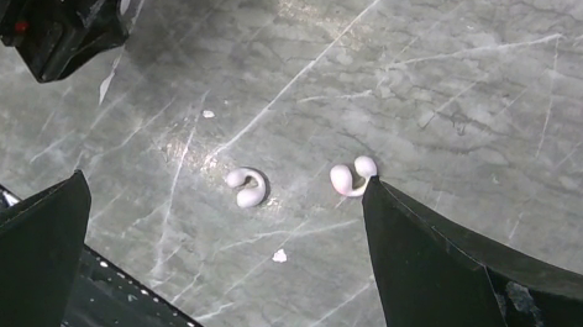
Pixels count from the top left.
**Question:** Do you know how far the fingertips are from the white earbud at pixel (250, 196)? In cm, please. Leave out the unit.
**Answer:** 16.7

